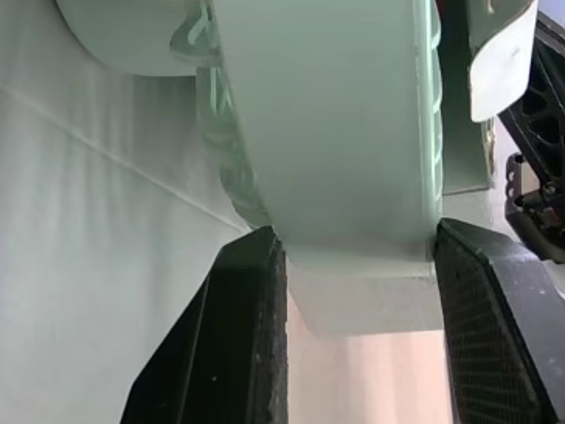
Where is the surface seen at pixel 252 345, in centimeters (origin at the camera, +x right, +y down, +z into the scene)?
(-0.3, 1.5, 6.8)

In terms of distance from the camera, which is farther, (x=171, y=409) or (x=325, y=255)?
(x=325, y=255)

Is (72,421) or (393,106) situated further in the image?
(72,421)

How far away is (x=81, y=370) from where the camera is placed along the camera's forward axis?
0.118 metres

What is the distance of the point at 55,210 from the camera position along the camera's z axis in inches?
4.66

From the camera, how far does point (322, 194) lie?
0.278 feet

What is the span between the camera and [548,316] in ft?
0.212

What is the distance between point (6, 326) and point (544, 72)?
0.152m

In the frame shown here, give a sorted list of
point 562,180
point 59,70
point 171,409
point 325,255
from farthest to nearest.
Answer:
point 562,180
point 59,70
point 325,255
point 171,409

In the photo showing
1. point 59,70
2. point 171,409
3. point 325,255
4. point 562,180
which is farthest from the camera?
point 562,180

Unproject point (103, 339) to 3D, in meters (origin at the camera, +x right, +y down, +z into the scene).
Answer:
(-0.036, 0.026, 0.126)

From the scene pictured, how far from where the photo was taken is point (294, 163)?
8.1 centimetres

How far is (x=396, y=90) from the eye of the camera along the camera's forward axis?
0.241 feet

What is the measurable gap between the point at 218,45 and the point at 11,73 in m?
0.057

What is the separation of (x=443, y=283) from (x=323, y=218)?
0.066 feet

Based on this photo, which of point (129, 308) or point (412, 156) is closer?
point (412, 156)

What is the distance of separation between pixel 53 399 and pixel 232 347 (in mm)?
57

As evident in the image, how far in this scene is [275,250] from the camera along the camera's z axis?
85 mm

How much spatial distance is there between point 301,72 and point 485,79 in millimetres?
39

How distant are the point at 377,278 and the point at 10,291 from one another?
61 mm

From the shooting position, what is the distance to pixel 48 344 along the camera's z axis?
0.112m

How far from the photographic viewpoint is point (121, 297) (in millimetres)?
133

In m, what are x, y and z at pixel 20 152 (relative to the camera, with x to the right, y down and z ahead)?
(-0.047, -0.011, 0.112)
